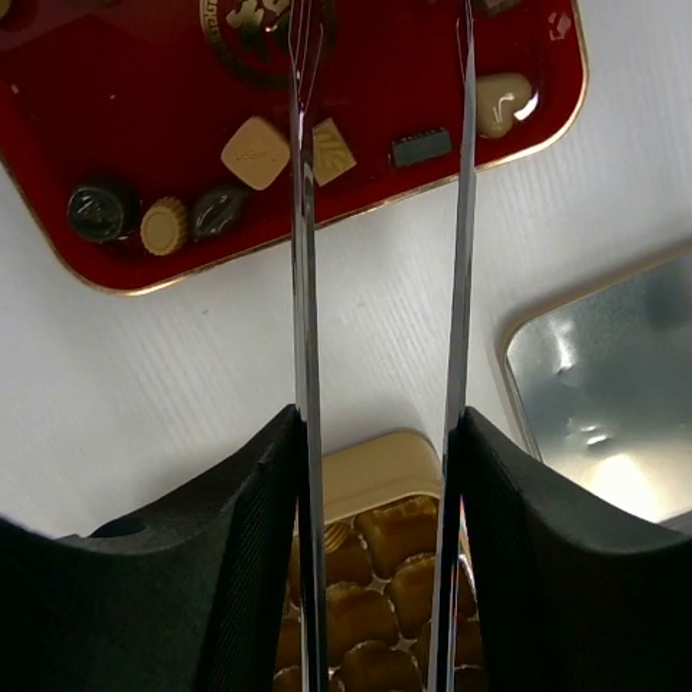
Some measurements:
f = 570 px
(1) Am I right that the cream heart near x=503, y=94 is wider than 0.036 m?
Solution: No.
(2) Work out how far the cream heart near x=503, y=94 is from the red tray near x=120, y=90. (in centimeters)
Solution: About 16.3 cm apart.
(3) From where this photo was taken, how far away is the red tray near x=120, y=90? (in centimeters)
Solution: Approximately 23.6 cm.
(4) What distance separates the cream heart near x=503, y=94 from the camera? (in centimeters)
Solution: Its depth is about 24.3 cm.
